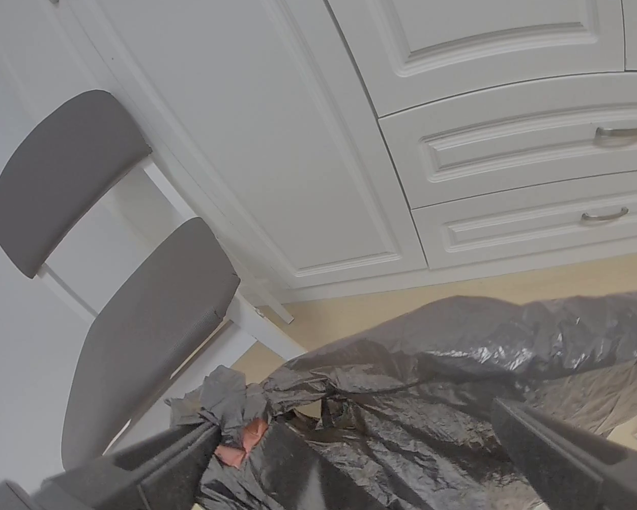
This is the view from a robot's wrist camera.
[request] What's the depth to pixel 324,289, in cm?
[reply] 76.4
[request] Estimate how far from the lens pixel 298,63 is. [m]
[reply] 0.341
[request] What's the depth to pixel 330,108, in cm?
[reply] 38.1
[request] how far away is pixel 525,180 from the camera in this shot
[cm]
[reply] 36.1
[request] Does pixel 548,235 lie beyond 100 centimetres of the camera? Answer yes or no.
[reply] no
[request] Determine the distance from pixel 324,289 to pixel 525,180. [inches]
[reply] 22.7
